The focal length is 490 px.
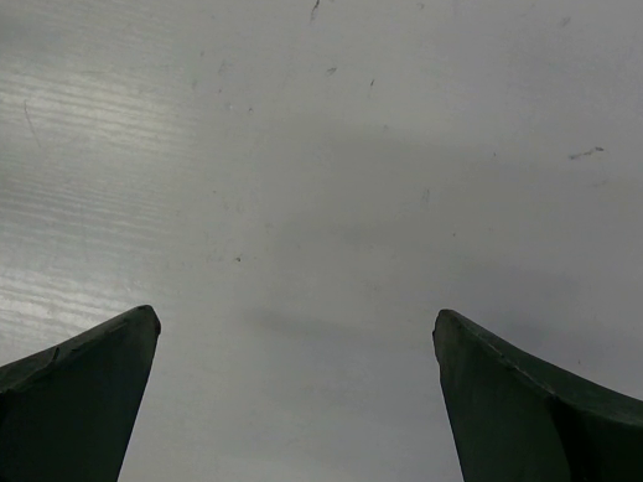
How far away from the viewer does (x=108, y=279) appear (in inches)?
8.96

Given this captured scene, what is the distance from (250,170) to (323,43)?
0.07 m

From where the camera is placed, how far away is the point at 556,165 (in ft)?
0.79

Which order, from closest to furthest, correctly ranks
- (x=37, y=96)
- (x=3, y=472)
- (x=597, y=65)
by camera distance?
(x=3, y=472) → (x=37, y=96) → (x=597, y=65)

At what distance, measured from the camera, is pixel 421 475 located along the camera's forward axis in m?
0.25

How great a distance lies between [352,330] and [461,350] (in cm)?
11.9

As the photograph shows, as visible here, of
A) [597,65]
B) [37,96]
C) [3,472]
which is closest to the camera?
[3,472]

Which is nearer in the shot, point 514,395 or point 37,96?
point 514,395

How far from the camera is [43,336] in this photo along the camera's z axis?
22.7cm

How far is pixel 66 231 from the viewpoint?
0.736 ft

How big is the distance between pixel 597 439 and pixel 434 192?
18.2 cm

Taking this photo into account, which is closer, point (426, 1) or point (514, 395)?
point (514, 395)

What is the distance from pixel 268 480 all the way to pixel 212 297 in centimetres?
9.8

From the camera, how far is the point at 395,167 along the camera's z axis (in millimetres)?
235

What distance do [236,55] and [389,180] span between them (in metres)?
0.09

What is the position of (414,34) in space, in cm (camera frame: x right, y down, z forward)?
(4.3, -9.7, 23.1)

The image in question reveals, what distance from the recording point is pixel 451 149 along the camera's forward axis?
0.24 meters

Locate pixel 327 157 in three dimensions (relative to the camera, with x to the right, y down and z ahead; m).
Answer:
(0.003, -0.039, 0.232)

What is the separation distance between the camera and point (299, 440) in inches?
9.51

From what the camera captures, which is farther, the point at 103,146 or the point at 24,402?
the point at 103,146

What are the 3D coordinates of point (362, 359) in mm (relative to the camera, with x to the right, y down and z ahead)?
(20, 59, 241)

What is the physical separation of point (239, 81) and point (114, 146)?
0.07 meters

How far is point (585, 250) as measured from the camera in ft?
0.81
